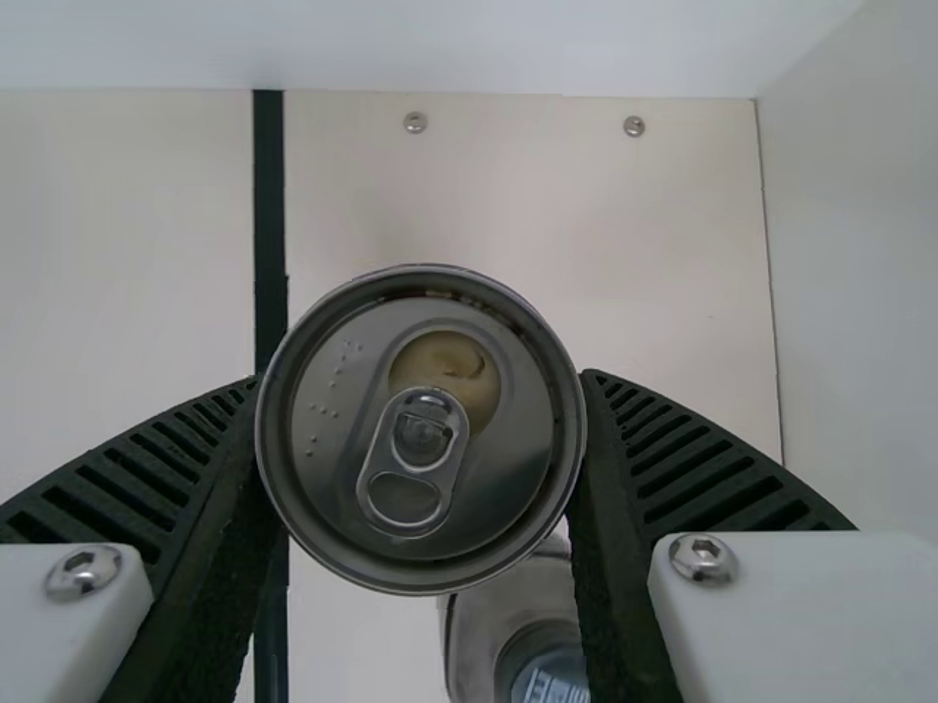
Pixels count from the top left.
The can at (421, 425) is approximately 5.3 cm in width.
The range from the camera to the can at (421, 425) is 9.1 cm.
